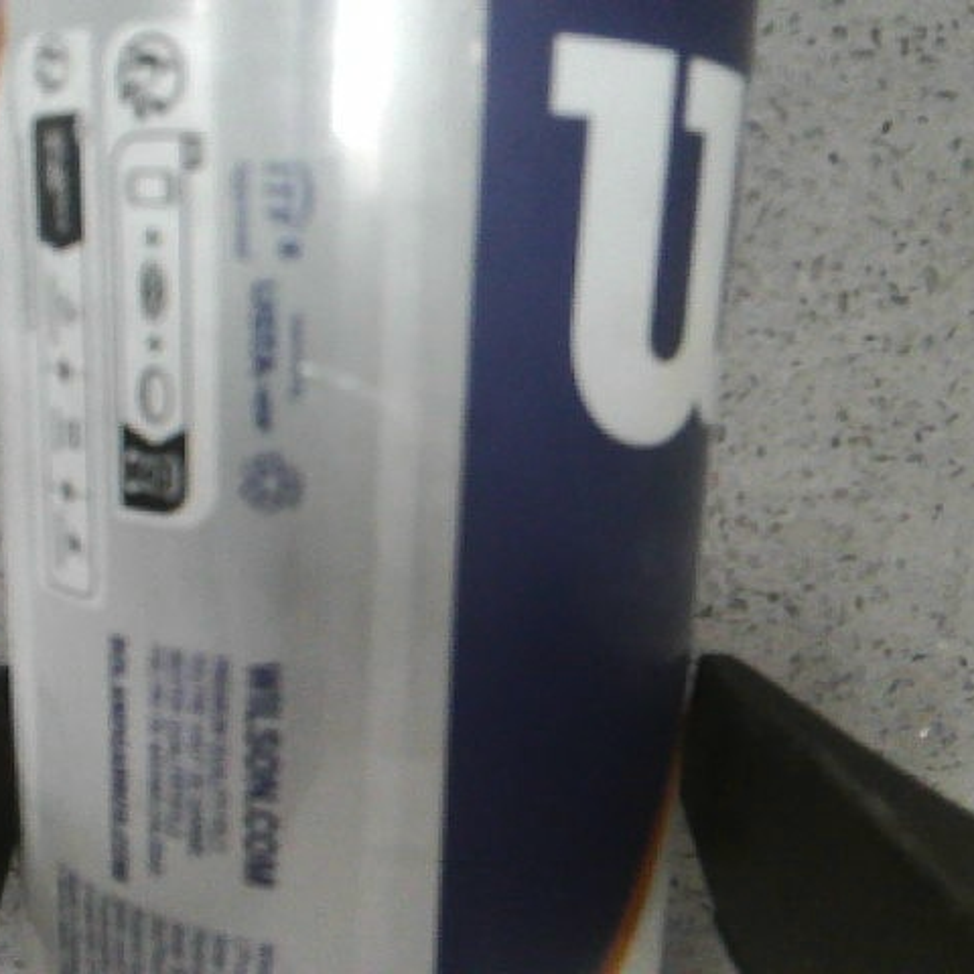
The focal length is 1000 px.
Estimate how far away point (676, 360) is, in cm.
7.9
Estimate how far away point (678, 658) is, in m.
0.090
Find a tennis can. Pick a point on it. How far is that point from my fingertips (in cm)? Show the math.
Where the fingertips would meet: pixel (379, 737), depth: about 11.7 cm
Tennis can: pixel (362, 508), depth: about 7.2 cm
Ahead = object depth - fingertip depth = 7.2 - 11.7 = -4.5 cm
Right of the fingertips: about -0.2 cm
Down from the fingertips: about -2.9 cm
Total distance = sqrt(ahead^2 + right^2 + down^2) = sqrt((-4.5)^2 + (-0.2)^2 + (-2.9)^2) = 5.4 cm
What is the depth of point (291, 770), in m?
0.077
